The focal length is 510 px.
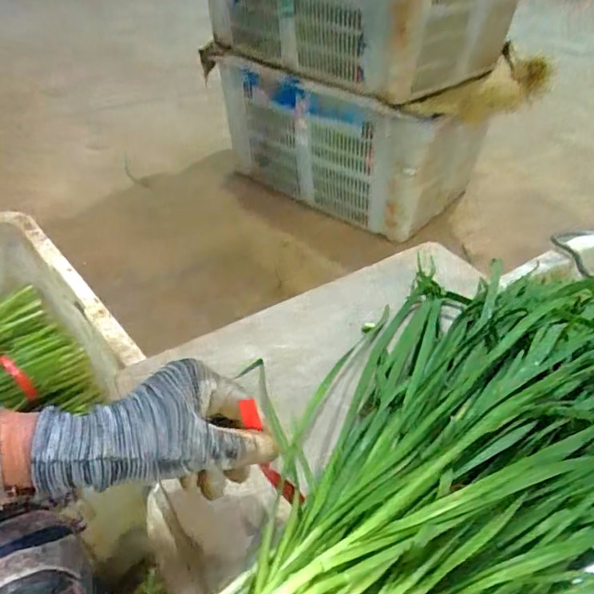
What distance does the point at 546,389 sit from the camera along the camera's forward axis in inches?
14.72

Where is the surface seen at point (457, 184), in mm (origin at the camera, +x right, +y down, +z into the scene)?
(449, -317, 1428)

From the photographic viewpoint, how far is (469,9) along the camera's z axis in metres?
0.96

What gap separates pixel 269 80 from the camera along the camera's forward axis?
1436 mm

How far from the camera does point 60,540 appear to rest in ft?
1.04

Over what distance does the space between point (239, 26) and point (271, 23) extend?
163mm

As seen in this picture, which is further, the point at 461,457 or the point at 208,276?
the point at 208,276

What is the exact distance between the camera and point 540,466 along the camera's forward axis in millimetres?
340

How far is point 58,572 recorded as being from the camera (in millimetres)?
301

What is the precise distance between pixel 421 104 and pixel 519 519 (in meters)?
0.91

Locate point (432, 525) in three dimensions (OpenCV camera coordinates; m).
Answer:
(0.079, 0.133, 0.295)

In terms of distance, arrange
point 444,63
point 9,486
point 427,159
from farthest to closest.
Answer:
point 427,159 → point 444,63 → point 9,486

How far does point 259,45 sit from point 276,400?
3.660 feet

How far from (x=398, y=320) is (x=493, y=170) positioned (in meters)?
1.21

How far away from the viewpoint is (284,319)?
0.55m

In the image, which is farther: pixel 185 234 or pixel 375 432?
pixel 185 234

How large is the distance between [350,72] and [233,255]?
55.4cm

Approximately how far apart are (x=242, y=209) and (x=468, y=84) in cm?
68.2

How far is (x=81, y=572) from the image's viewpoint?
12.73 inches

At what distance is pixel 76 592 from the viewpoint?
0.32 metres

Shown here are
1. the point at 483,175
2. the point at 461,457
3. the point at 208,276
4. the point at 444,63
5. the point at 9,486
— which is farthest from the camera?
the point at 483,175

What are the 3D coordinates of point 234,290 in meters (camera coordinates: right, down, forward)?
(-0.163, -0.018, 1.321)

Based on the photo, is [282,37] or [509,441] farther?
[282,37]
